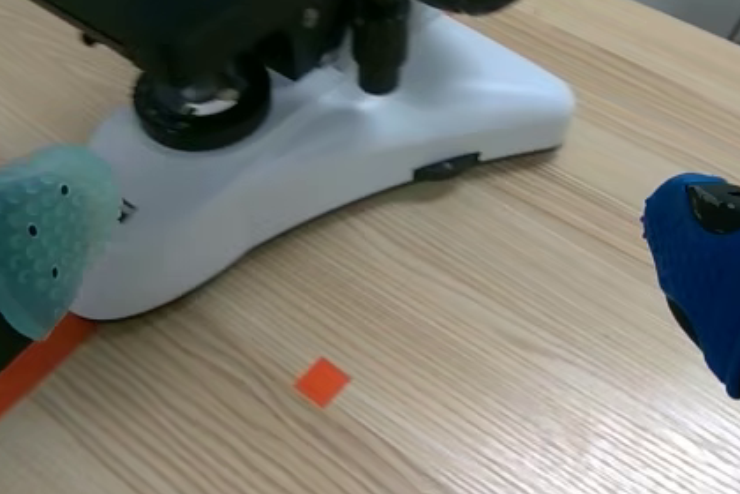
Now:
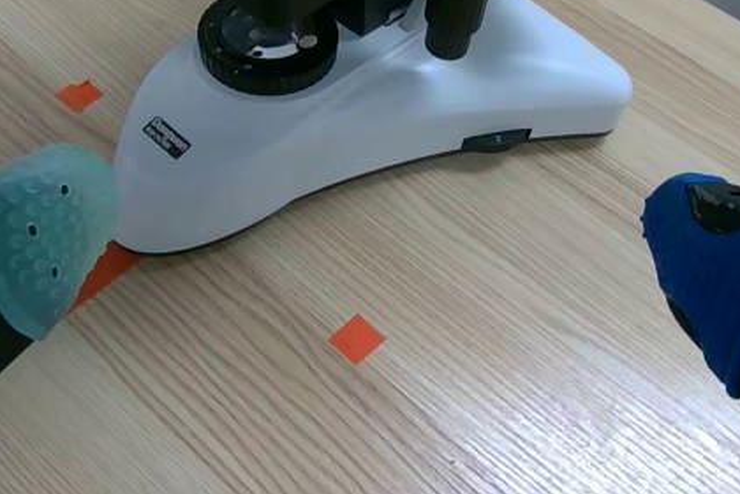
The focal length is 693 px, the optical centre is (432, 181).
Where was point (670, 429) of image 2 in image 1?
[645, 436]
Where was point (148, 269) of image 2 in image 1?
[108, 335]
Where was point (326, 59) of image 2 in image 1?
[260, 108]
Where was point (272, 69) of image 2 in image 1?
[207, 125]
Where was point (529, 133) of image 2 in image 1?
[478, 156]
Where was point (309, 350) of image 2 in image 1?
[275, 398]
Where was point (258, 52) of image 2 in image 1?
[192, 109]
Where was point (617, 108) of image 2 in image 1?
[563, 122]
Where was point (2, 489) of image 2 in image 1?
out of view
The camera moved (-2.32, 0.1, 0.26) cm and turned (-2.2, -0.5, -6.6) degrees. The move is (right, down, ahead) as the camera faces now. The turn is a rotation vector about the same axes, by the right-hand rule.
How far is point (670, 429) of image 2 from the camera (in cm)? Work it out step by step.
Same point in image 1: (645, 436)
Lens distortion: small
Corrected for the turn = (645, 436) rotated by (2.2, 0.5, 6.6) degrees = (620, 430)
Parallax in x = 620 - 670 = -50 px
Pixels from centre = 620 - 432 = 188 px
Depth = (focal length * move right - pixels from centre * move ahead) / parallax = (693 * (-2.32) - 188 * 0.26) / (-50) = (-1607.76 - 48.88) / (-50) = -1656.64 / (-50) = 33.1 cm
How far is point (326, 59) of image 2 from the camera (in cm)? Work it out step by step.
Same point in image 1: (260, 108)
Lens distortion: small
Corrected for the turn = (260, 108) rotated by (2.2, 0.5, 6.6) degrees = (277, 62)
Parallax in x = 277 - 326 = -49 px
Pixels from centre = 277 - 432 = -155 px
Depth = (focal length * move right - pixels from centre * move ahead) / parallax = (693 * (-2.32) - (-155) * 0.26) / (-49) = (-1607.76 - (-40.3)) / (-49) = -1567.46 / (-49) = 32.0 cm
